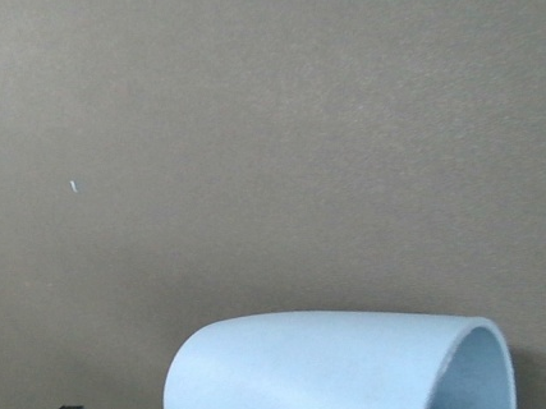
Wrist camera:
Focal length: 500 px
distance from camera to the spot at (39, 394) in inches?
Maybe 11.9 inches.
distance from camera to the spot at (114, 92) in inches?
Maybe 11.5 inches.
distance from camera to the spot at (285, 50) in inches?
Maybe 9.1 inches.
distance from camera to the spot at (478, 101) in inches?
Maybe 7.2 inches.
